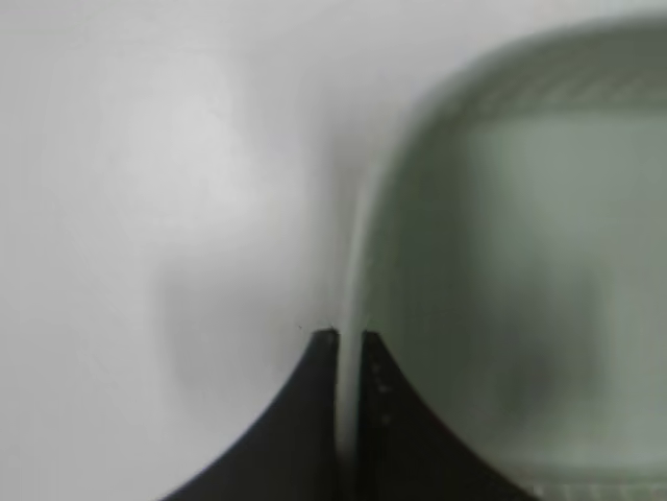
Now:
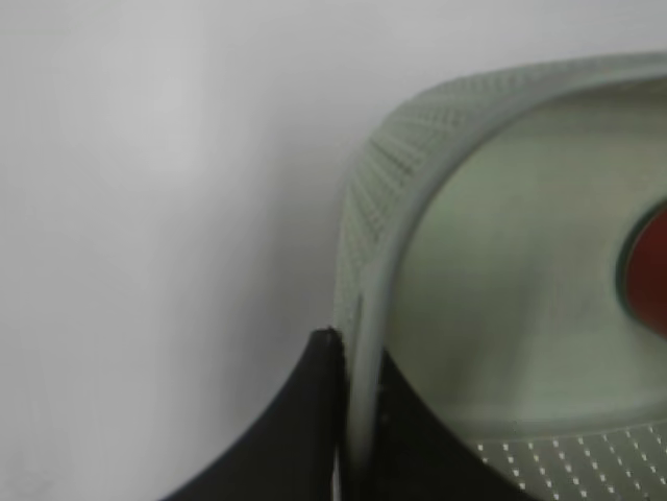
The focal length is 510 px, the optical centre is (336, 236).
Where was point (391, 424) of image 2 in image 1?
on the gripper
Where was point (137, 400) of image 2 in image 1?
out of view
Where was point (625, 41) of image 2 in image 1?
out of view
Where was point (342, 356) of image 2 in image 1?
on the gripper
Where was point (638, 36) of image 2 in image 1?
out of view
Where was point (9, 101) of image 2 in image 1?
out of view
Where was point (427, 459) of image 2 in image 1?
on the gripper
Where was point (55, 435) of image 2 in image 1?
out of view
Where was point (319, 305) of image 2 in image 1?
out of view
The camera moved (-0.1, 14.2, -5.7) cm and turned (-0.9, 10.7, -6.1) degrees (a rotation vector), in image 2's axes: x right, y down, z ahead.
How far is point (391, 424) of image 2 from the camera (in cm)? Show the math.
In image 1: it moves with the camera, so can't triangulate
Estimated depth ≈ 8.0 cm
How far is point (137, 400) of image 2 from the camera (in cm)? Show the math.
In image 1: out of view, so can't triangulate
Estimated depth ≈ 26.0 cm
